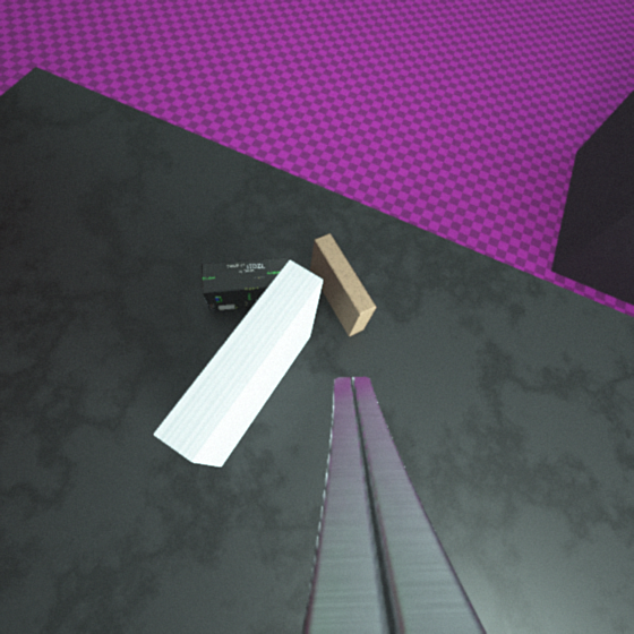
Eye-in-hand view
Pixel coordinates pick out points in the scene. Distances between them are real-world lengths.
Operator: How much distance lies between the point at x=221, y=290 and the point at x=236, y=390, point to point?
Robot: 4.6 inches
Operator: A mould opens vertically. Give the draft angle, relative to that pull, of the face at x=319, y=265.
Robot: 0 deg
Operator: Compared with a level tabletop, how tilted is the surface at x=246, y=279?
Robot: 0 deg
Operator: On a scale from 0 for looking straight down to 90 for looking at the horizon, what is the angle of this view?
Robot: 23 deg
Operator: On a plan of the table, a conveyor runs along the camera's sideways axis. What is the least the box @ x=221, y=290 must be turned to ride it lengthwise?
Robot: 8 deg
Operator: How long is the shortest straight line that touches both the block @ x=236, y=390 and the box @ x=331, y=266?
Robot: 1.2 inches
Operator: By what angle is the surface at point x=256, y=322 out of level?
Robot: 0 deg
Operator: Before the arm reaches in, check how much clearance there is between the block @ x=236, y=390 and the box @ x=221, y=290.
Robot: 0.7 inches
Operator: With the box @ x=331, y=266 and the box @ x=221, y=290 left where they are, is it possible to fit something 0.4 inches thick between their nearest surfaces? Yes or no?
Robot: yes
